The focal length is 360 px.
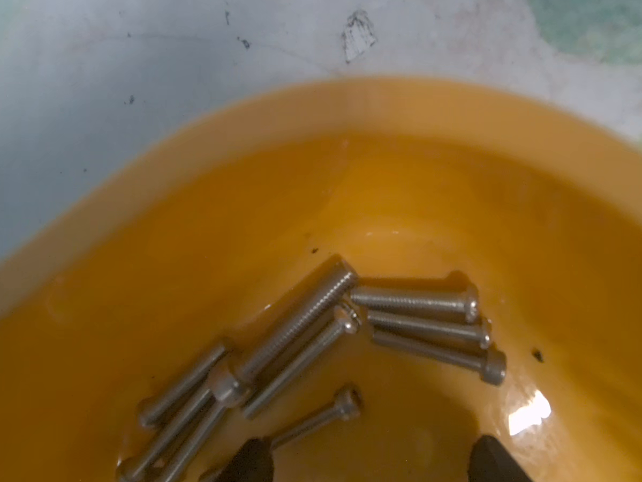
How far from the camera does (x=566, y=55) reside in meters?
0.084

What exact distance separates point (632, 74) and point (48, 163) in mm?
169

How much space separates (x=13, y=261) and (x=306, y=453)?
4.32 inches

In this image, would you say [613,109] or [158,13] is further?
[158,13]

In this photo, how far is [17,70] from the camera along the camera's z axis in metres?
0.127

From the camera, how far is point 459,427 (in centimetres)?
9.3

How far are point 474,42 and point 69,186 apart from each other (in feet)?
0.417

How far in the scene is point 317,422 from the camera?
0.102 m

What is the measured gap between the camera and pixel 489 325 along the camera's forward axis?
0.292 ft

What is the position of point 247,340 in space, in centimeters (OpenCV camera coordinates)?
(-2.0, 2.6, 10.6)

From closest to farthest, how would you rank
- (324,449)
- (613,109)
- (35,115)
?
(613,109)
(324,449)
(35,115)

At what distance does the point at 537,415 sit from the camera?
0.088 metres

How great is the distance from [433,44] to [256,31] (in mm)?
50

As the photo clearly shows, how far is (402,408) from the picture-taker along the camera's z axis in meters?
0.097

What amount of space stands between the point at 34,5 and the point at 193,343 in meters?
0.109

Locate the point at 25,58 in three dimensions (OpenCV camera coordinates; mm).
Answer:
(-91, -54, 126)

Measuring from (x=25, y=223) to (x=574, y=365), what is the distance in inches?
6.62

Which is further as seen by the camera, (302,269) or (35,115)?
(35,115)

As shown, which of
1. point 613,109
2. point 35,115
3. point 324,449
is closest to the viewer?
point 613,109

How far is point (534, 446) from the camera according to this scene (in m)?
0.088

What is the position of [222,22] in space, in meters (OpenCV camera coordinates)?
(-0.028, -0.059, 0.108)

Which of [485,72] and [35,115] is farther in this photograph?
[35,115]

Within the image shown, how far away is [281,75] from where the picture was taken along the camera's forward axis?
0.342 feet
